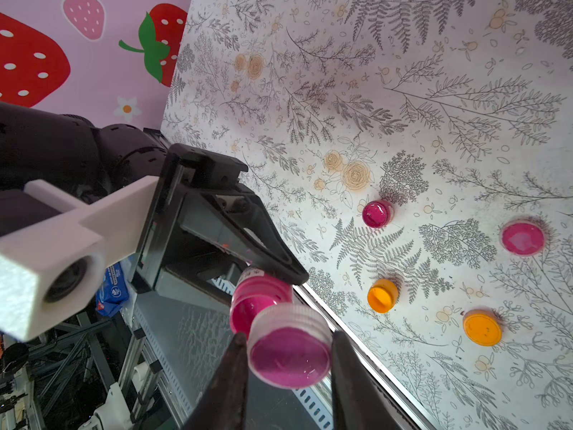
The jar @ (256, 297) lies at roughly 12.3cm from the camera.
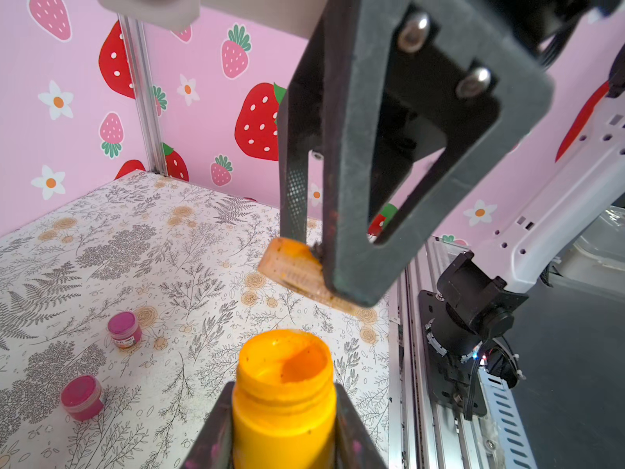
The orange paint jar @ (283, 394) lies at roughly 6.4cm from the camera.
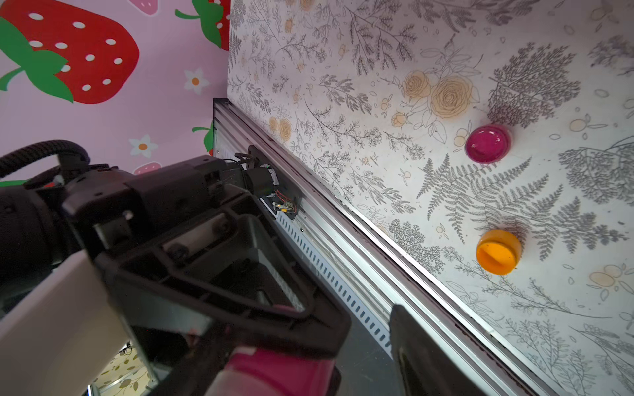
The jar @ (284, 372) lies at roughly 6.9cm from the camera.
